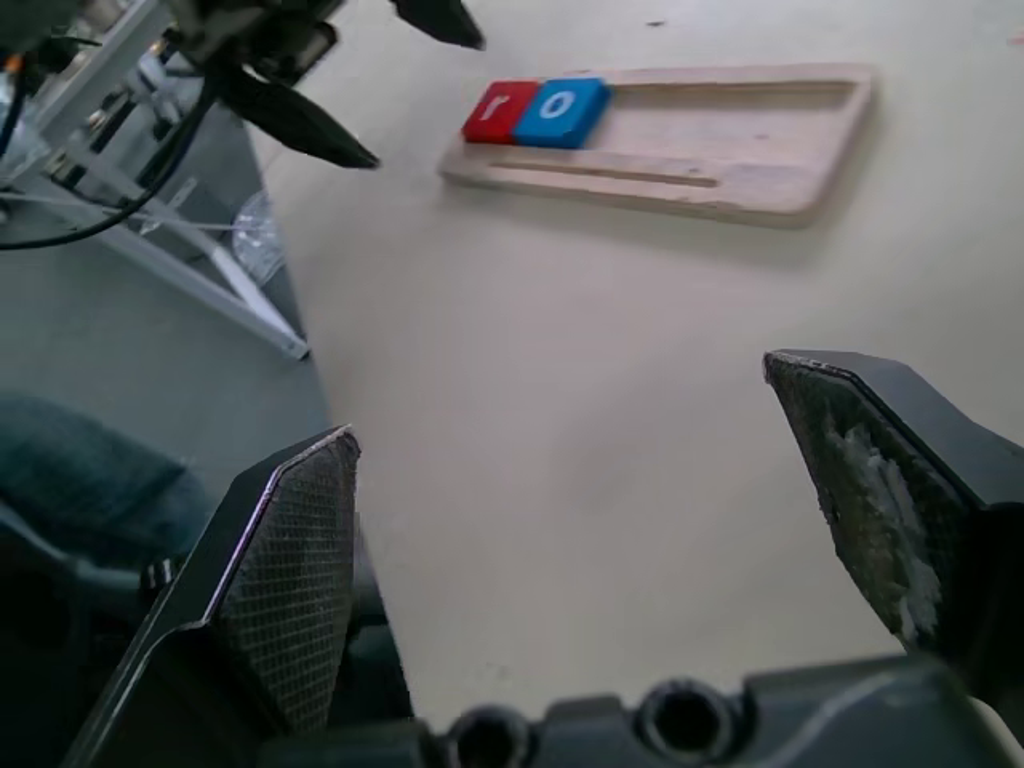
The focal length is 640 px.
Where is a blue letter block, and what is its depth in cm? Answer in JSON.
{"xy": [567, 108], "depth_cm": 25.6}
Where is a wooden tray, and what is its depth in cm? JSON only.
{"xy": [744, 144], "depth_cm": 21.7}
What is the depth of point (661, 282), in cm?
20.9
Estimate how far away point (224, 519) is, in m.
0.071
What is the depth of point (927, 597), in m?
0.065
